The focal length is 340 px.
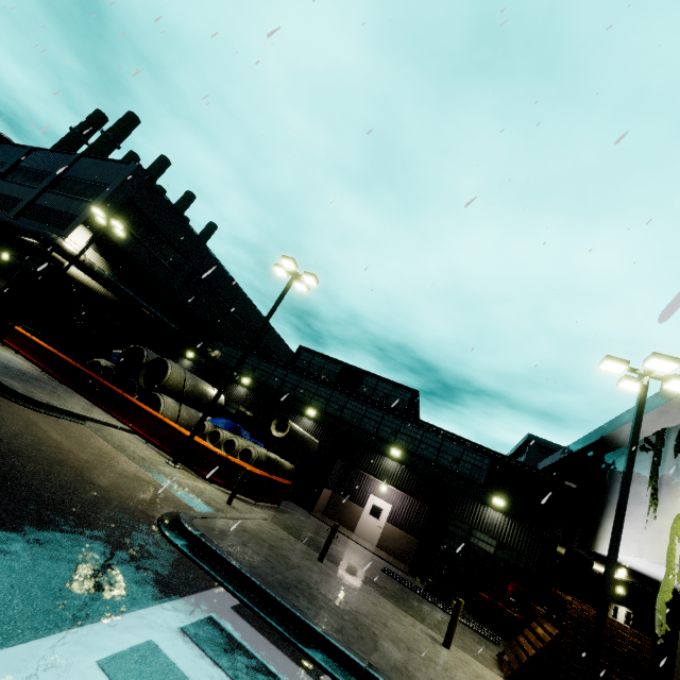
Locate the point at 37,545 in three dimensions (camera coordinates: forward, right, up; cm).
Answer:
(496, -441, -300)

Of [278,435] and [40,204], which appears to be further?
[40,204]

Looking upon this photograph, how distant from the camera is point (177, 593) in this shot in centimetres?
564

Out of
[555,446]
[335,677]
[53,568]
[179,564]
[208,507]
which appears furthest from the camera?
[555,446]

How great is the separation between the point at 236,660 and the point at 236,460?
9738 mm

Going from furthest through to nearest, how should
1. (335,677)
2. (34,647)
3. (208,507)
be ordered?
(208,507) > (335,677) > (34,647)

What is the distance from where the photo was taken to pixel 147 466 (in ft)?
38.2

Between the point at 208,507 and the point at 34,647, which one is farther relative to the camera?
the point at 208,507

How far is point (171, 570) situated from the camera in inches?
245

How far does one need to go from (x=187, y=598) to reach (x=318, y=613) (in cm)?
283

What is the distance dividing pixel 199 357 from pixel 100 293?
8.56 meters

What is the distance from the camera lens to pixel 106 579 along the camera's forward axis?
5031 millimetres

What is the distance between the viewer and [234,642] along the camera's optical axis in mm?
5184

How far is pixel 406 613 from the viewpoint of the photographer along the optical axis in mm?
10828

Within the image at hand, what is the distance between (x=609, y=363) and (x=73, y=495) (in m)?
15.3

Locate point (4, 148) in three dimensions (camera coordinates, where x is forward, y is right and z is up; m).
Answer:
(33.78, -33.31, 19.05)

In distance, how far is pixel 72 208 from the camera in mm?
24828

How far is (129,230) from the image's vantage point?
2619 cm

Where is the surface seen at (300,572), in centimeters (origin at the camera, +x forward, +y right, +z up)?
(885, -104, -604)

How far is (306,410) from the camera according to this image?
23297mm

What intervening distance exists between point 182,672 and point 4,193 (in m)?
39.8

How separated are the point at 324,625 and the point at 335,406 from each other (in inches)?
649

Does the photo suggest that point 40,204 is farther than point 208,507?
Yes
